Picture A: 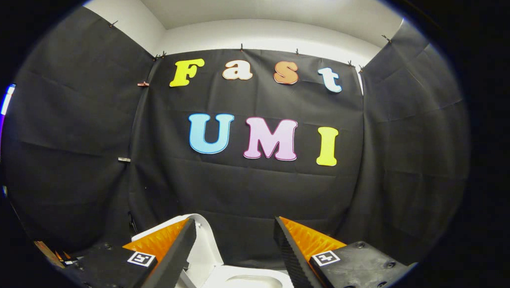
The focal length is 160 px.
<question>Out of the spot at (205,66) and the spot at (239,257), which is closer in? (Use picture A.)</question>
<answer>the spot at (239,257)</answer>
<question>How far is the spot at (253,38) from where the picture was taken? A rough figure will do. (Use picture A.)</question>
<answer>roughly 145 centimetres</answer>
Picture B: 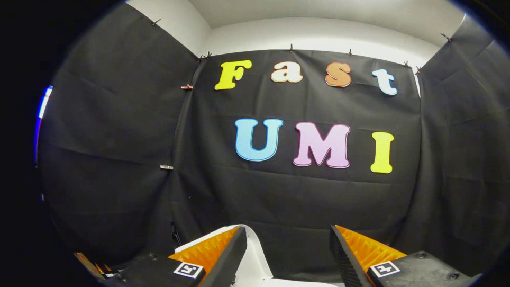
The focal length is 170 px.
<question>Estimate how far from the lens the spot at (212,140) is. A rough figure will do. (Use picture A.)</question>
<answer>roughly 106 centimetres</answer>
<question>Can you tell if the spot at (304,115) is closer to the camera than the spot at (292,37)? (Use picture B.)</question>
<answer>yes</answer>
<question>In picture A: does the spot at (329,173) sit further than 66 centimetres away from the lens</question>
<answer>yes</answer>
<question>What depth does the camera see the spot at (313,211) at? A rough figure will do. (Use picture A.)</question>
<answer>roughly 95 centimetres</answer>
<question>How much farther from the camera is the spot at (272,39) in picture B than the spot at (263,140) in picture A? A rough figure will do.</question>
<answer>47 centimetres</answer>
